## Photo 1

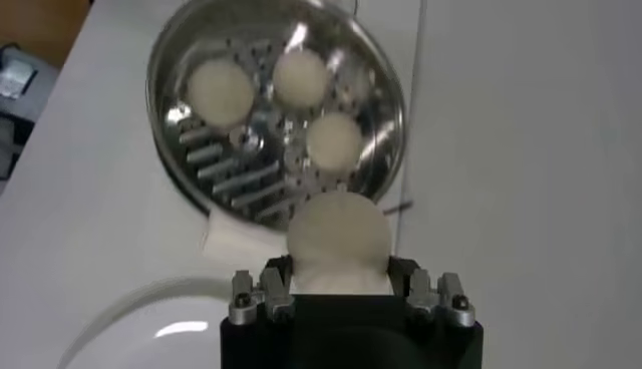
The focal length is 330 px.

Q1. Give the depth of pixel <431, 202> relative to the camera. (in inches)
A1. ~26.1 inches

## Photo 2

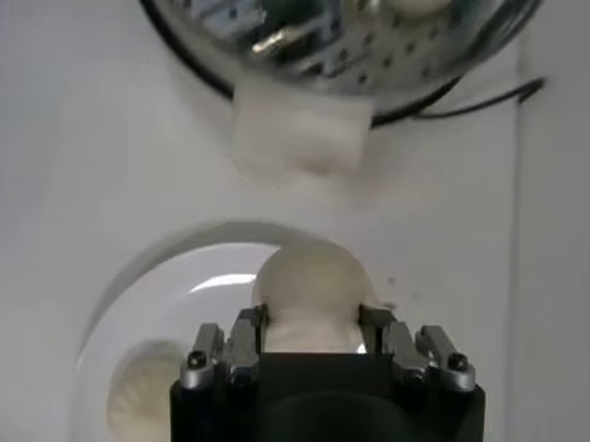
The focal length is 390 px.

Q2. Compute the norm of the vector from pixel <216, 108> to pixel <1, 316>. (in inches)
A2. ~11.7 inches

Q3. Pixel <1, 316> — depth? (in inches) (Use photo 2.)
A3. ~14.8 inches

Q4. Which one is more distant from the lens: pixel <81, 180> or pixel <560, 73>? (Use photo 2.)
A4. pixel <560, 73>

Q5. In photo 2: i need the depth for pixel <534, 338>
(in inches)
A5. ~17.8 inches

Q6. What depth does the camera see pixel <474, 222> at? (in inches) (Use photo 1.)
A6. ~27.1 inches

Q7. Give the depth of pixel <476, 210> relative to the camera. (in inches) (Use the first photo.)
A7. ~27.5 inches

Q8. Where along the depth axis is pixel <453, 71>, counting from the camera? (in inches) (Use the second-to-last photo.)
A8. ~29.9 inches

